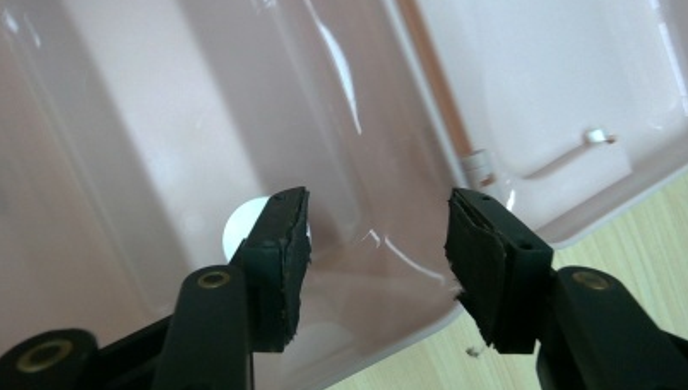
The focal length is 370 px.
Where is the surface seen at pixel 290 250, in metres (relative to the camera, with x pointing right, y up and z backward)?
(-0.011, -0.012, -0.078)

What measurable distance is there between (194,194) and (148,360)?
166 mm

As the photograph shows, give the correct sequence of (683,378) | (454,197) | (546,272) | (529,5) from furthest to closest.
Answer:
(529,5) > (454,197) > (546,272) > (683,378)

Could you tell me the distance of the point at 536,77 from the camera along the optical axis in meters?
0.162

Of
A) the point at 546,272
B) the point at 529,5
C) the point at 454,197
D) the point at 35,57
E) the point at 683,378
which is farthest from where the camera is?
the point at 35,57

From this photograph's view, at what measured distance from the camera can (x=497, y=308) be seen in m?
0.075

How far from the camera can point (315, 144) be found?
0.228 meters

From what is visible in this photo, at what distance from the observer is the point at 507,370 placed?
0.263 meters

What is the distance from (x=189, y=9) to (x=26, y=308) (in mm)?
188

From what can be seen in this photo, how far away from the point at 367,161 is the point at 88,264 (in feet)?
0.560

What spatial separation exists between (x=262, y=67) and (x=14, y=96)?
0.431ft

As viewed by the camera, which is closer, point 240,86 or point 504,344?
point 504,344

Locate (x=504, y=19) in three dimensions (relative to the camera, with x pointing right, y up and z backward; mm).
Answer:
(68, 75, -157)

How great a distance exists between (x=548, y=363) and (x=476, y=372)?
22.0 centimetres

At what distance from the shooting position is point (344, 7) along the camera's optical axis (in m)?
0.220

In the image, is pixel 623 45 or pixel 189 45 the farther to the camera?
pixel 189 45

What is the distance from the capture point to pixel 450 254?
0.100m

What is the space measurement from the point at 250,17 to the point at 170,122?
0.077m

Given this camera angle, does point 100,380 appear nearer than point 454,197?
Yes

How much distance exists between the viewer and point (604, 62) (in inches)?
7.03

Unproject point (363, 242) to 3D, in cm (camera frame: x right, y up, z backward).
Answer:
(1.2, -3.0, -23.4)

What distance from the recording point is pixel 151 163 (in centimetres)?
21.2

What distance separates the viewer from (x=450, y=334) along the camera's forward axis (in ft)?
0.833
